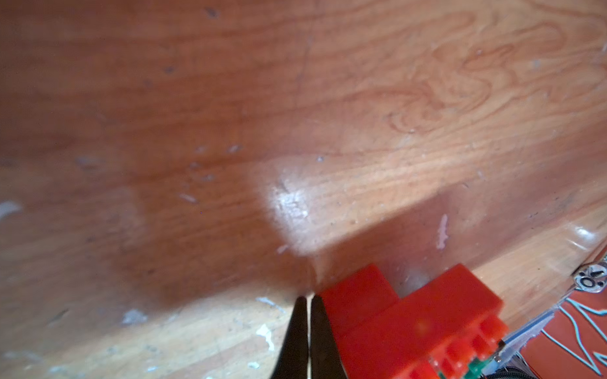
the red brick located at 399,319 observed depth - 9.1 cm.
estimated depth of pixel 510,75 - 8.0 cm.
lens-to-pixel 198,56 distance - 4.5 cm.
pixel 375,323 depth value - 9.0 cm.
pixel 394,171 camera depth - 8.2 cm.
closer one (pixel 260,8, pixel 503,66) - Pixel 260,8.
